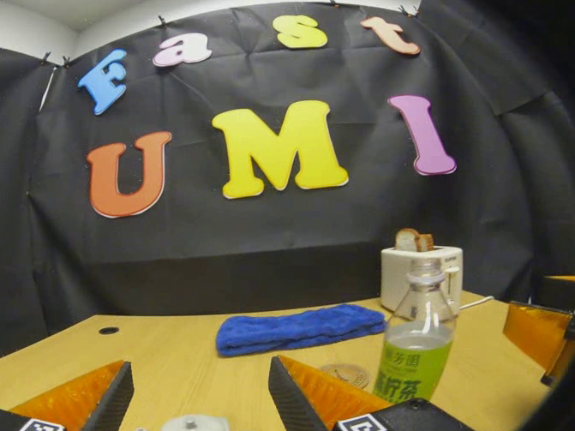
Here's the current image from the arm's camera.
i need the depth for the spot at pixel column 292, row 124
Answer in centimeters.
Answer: Depth: 77 cm.
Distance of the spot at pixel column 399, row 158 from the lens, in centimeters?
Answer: The spot at pixel column 399, row 158 sits about 75 cm away.
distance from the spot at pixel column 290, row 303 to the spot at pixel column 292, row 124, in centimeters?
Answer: Roughly 57 cm in a straight line.
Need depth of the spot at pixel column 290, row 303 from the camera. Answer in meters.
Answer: It's about 0.70 m away.
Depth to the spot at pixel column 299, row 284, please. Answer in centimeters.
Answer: It's roughly 70 cm from the lens.
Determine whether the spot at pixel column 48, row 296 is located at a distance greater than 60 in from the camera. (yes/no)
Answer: no
